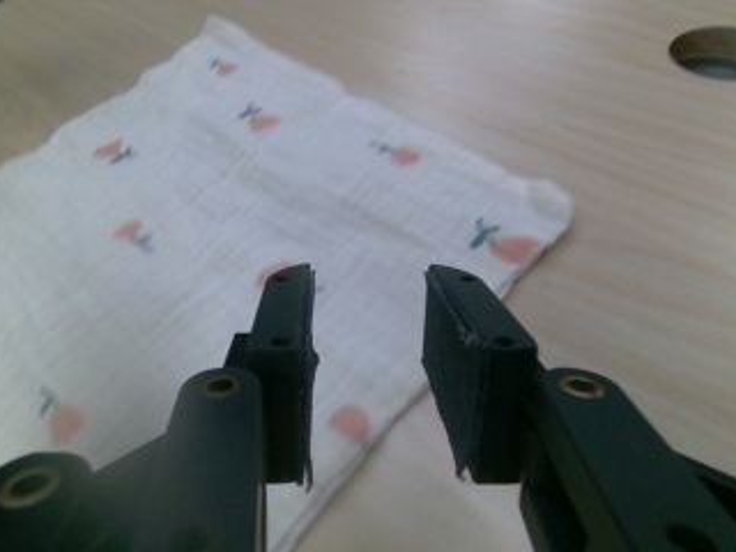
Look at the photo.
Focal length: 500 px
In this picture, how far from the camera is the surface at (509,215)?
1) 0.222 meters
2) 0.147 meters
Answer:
1)
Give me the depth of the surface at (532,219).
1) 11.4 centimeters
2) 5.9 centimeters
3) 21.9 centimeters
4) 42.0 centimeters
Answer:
3)
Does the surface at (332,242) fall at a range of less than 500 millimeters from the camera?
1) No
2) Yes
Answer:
2)
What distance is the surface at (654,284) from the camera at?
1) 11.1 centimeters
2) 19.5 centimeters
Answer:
2)
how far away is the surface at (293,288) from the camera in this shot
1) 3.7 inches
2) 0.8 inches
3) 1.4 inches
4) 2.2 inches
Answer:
1)
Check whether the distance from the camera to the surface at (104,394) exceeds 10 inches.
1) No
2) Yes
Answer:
1)
